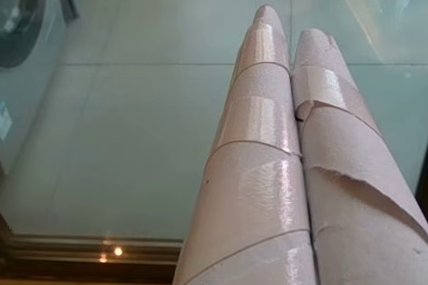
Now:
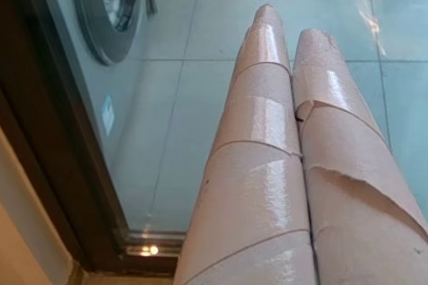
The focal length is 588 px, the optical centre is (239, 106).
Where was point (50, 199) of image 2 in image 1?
out of view
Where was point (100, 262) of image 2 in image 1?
out of view
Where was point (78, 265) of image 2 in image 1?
out of view
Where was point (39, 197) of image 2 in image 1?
out of view
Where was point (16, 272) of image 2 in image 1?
out of view
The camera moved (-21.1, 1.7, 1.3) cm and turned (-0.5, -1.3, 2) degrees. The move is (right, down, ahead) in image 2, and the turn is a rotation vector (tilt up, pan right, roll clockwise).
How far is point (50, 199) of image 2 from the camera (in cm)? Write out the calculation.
Match in image 1: out of view, so can't triangulate
Depth by eye ≈ 107.1 cm
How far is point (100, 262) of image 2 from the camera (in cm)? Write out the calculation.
Match in image 1: out of view, so can't triangulate
Depth by eye ≈ 126.4 cm
